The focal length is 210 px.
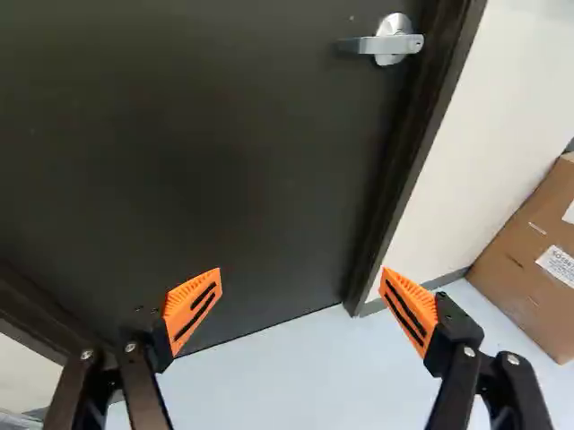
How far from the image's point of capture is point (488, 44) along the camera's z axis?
38.1 cm

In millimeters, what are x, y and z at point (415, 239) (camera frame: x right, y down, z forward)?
(414, 55, 724)

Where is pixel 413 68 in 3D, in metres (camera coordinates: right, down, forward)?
(0.244, -0.317, 0.431)

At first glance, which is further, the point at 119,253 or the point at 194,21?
the point at 119,253

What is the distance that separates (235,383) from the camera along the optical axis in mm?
736

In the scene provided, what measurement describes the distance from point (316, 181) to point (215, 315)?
563 mm

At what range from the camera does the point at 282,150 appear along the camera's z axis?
1.516 ft

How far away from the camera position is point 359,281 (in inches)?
32.02

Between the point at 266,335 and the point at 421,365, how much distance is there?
23.43 inches

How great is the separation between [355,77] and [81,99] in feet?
1.535

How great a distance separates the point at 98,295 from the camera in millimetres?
529

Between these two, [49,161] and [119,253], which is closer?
[49,161]

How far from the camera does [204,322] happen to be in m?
0.726

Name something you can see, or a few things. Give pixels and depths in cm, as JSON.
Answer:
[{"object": "door handle", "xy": [385, 42], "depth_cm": 33.7}]

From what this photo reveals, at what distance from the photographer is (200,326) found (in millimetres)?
732

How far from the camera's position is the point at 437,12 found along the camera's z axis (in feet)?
1.195

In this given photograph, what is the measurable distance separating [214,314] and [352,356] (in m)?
0.538

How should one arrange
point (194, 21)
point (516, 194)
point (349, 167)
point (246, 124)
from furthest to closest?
point (516, 194) → point (349, 167) → point (246, 124) → point (194, 21)
